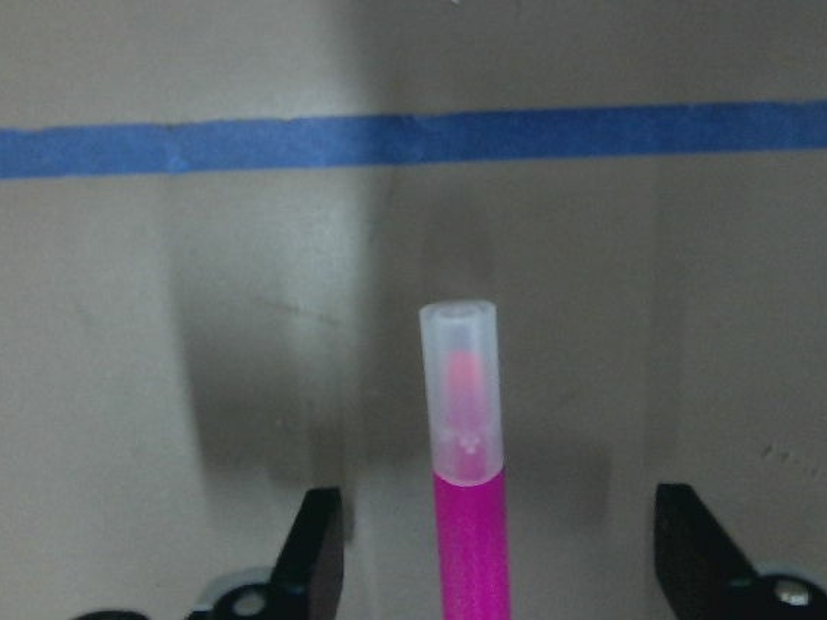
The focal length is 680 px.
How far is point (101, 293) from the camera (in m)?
0.14
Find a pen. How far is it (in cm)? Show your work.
Pixel: (458, 328)
Edges: (432, 464), (502, 458)
Apparent span = √((502 - 432)² + (464 - 458)²) = 70 px
True span ≈ 1.5 cm
Depth = focal length · true span / apparent span = 680 · 1.5 / 70 = 14.6 cm
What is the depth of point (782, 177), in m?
0.14
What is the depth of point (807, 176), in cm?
14.3
